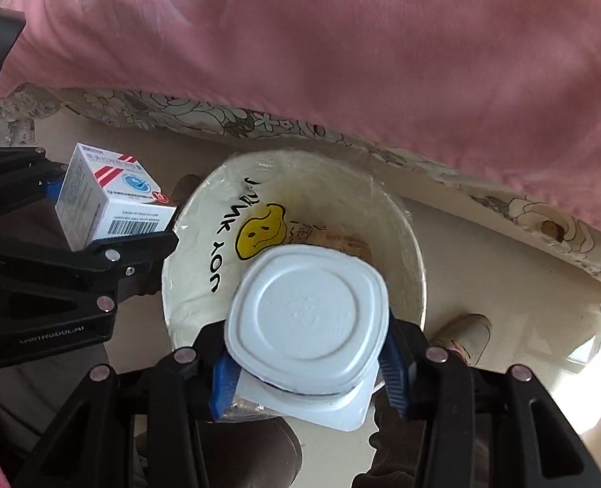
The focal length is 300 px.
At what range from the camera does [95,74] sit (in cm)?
16.7

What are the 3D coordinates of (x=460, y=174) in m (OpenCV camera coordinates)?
(0.109, -0.046, 0.177)

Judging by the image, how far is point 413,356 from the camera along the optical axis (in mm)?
77

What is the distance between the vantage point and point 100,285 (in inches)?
3.93

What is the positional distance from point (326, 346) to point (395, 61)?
0.10 m

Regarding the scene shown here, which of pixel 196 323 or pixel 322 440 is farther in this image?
pixel 322 440

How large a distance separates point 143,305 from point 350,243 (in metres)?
0.49

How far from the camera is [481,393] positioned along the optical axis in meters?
0.06

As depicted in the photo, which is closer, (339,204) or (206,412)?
(206,412)

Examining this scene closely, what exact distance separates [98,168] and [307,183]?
218 mm

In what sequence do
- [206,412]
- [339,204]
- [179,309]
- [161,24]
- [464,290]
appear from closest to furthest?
[206,412]
[161,24]
[179,309]
[339,204]
[464,290]

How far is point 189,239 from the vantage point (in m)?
0.31

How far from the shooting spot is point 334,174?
0.865 feet

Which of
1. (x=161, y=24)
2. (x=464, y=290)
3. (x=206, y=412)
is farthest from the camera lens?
(x=464, y=290)

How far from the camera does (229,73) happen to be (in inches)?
4.95

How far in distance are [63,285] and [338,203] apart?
282 millimetres

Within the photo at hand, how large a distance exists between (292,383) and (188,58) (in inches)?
5.89

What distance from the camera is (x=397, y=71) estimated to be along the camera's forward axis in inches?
3.51

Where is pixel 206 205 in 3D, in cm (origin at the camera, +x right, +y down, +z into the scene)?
(-10.2, -4.1, 30.8)

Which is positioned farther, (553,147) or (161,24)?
(161,24)

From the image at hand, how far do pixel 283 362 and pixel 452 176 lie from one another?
17.8cm

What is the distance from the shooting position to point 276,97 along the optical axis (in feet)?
0.44

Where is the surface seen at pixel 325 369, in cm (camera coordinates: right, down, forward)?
(0.7, 3.4, 7.5)
